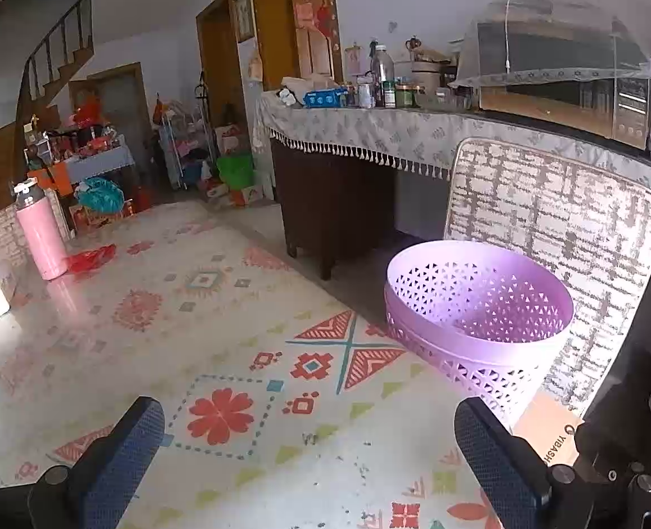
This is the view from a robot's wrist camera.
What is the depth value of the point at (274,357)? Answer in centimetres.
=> About 29.0 centimetres.
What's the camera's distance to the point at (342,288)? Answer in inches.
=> Its depth is about 69.7 inches.
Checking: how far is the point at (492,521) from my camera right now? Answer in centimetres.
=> It's 14.5 centimetres away.
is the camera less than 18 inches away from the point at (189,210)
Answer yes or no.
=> No
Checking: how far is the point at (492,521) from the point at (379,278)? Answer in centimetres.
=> That's roughly 168.9 centimetres.
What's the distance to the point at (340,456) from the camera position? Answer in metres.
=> 0.202 metres or so.
